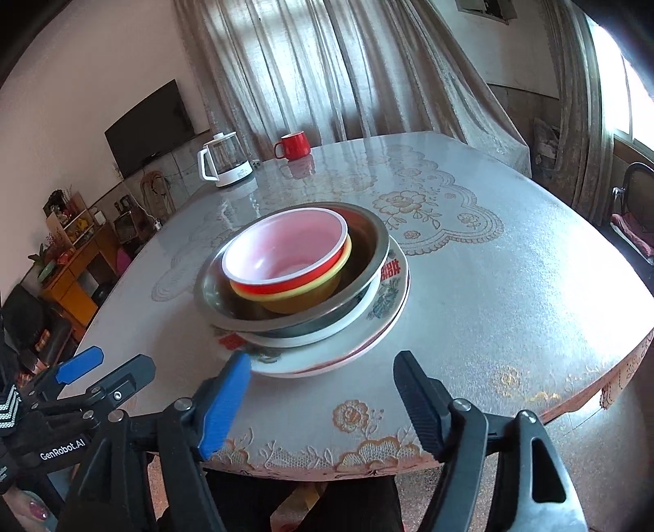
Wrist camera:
the spot at pixel (386, 85) vs the spot at pixel (394, 421), which is further away
Reply in plain English. Of the spot at pixel (386, 85) and the spot at pixel (394, 421), the camera is farther from the spot at pixel (386, 85).
the spot at pixel (376, 307) vs the spot at pixel (490, 109), which is further away
Reply in plain English. Of the spot at pixel (376, 307) and the spot at pixel (490, 109), the camera is farther from the spot at pixel (490, 109).
Are the camera and the spot at pixel (161, 156) separated by more than 0.9 m? Answer yes or no. Yes.
Compute the depth of the spot at pixel (242, 135) in camera coordinates. Reply in plain English. From where the picture was taken, the spot at pixel (242, 135) is about 1.69 m away.
If you measured straight from the spot at pixel (490, 109) to the spot at pixel (161, 156) with a ruler, what would you get? Reply in plain English. From the spot at pixel (490, 109) to the spot at pixel (161, 156) it is 2.83 m.
For this image, determine the depth of the spot at pixel (306, 115). Reply in plain English. The spot at pixel (306, 115) has a depth from the camera of 1.58 m.
